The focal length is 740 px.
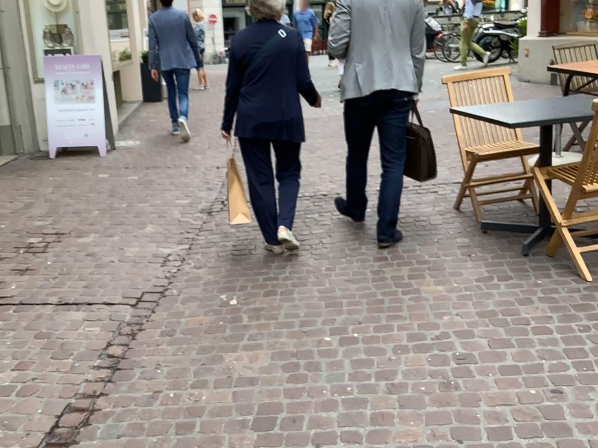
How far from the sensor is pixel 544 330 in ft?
10.7

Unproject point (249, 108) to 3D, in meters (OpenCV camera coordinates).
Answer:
(-0.28, -0.67, 4.25)

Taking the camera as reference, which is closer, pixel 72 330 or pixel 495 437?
pixel 495 437

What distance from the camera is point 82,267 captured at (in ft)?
14.9

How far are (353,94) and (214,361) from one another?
1918 millimetres

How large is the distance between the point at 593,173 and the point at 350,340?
1448 millimetres

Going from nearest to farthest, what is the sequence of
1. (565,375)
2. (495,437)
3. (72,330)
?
(495,437) → (565,375) → (72,330)

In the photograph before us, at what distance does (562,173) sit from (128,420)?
240 cm

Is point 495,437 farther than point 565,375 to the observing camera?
No

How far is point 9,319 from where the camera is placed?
3.79 metres

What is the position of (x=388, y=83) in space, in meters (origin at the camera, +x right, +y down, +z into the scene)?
(0.51, -0.81, 4.33)

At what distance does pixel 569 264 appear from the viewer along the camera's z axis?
406cm

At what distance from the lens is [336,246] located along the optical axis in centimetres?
465

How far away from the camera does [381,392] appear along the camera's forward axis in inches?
113

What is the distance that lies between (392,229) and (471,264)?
570 millimetres

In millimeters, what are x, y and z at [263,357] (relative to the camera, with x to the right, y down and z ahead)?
(-156, 585, 3240)

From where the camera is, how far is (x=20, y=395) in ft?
9.95

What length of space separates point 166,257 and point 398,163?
157 centimetres

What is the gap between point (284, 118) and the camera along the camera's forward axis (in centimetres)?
426

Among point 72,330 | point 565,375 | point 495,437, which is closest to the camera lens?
point 495,437

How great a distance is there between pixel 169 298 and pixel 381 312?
117 cm

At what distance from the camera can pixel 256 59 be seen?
4.20 metres
